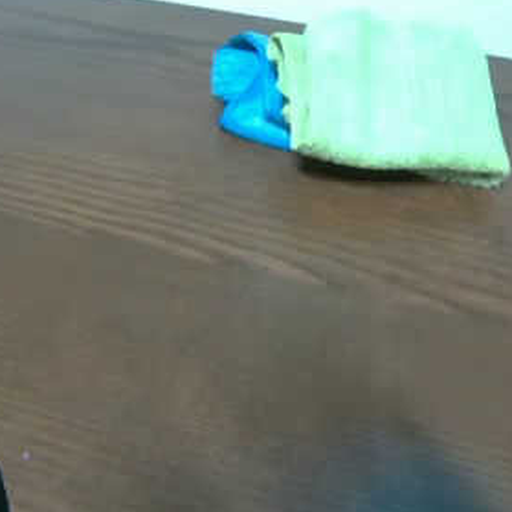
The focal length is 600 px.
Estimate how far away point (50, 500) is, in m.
0.23
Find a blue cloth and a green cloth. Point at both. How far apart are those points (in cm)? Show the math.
Blue cloth: at (244, 90), depth ≈ 42.4 cm
Green cloth: at (384, 83), depth ≈ 38.1 cm
Difference across the image ≈ 9.2 cm
Depth difference = 42.4 - 38.1 = 4.3 cm
Distance = √(difference across the image² + depth difference²) = √(9.2² + 4.3²) = 10.2 cm
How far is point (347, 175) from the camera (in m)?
0.40
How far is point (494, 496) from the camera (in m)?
0.24
